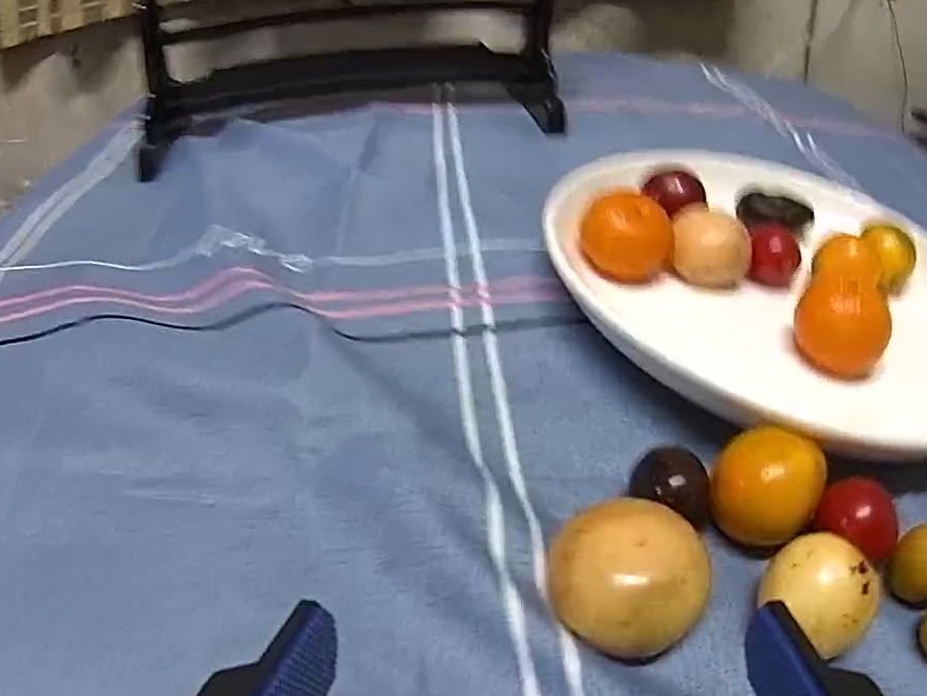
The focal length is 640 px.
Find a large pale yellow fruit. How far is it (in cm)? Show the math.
Location: (629, 574)
Endpoints: (563, 524), (692, 627)
Apparent size = sqrt((692 - 563)**2 + (627 - 524)**2) = 165 px
Real size ~ 4.5 cm
Depth = focal length * real size / apparent size = 640 * 4.5 / 165 = 17.5 cm
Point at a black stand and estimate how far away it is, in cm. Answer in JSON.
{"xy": [351, 78], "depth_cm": 46.9}
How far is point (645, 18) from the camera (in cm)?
100.8
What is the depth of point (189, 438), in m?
0.21
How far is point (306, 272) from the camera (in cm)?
30.3
